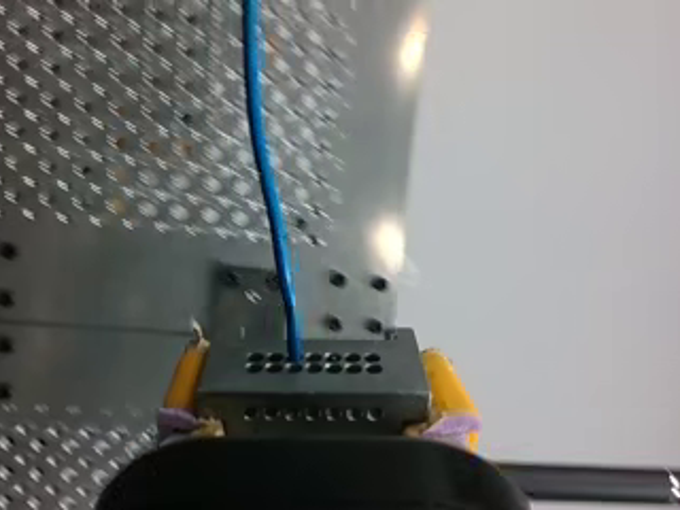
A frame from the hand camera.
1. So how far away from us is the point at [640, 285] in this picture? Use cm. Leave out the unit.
48.8
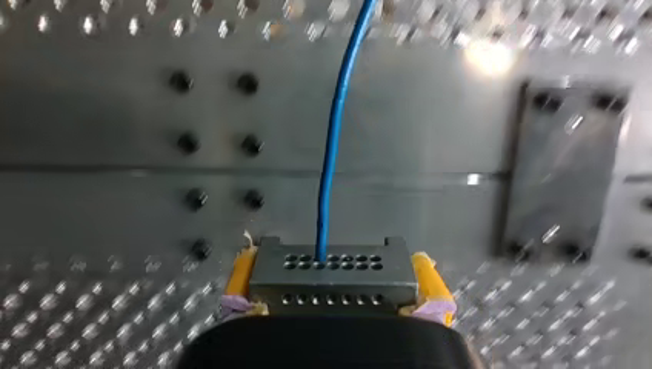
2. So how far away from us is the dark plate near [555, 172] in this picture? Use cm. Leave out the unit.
23.3
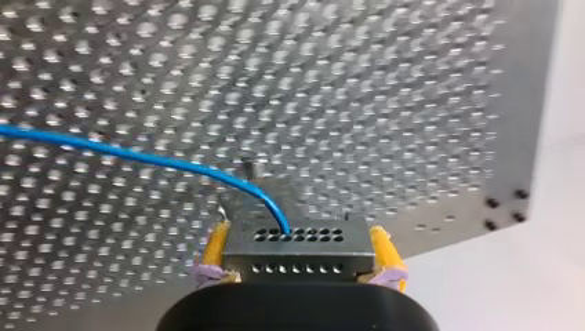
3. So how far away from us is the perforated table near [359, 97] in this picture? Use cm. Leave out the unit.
31.5
